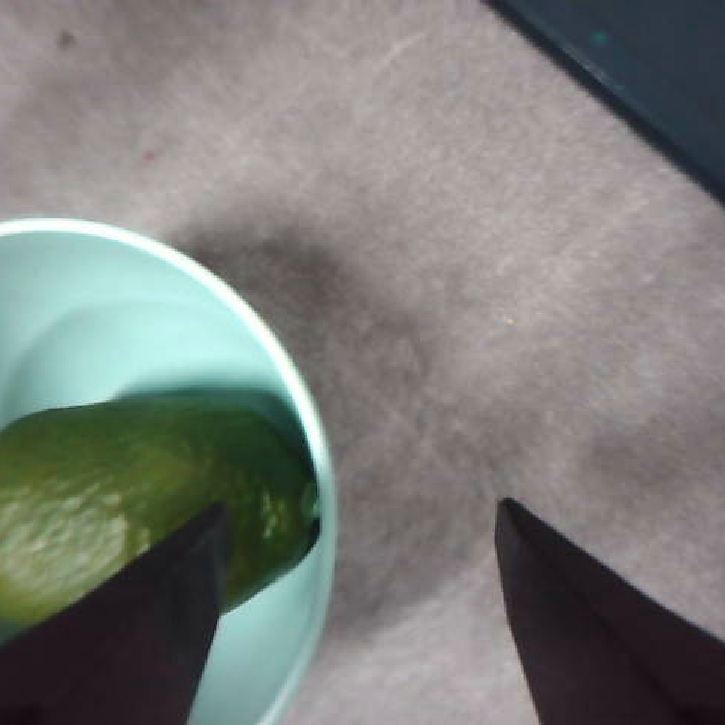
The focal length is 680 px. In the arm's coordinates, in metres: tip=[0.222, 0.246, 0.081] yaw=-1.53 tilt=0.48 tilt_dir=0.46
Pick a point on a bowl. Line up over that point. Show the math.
Bowl: at (26, 316)
Going straight down, the gripper lands at: (405, 489)
Gap right in the image ≈ -0.090 m
Gap up in the image ≈ 0.043 m
Image right, in the arm's axes = (cos(yaw), sin(yaw)) = (cos(-1.53), sin(-1.53)) = (0.041, -0.999)
Image up, in the arm's axes = (-sin(yaw), cos(yaw)) = (0.999, 0.041)
Move = gap right × image right + gap up × image up = -0.090 × (0.041, -0.999) + 0.043 × (0.999, 0.041) = (0.039, 0.092) m
New position = tip + move = (0.222, 0.246) + (0.039, 0.092) = (0.261, 0.338) m
Distance to move = √(0.039² + 0.092²) = 0.100 m
Lined up before moving (within 0.02 m)? 0.100 ≥ 0.02, so no
